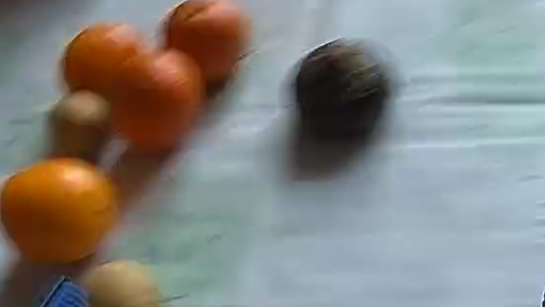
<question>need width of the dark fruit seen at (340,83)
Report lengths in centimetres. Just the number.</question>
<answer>3.5</answer>
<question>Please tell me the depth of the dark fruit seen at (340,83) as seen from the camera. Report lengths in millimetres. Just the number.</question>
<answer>215</answer>
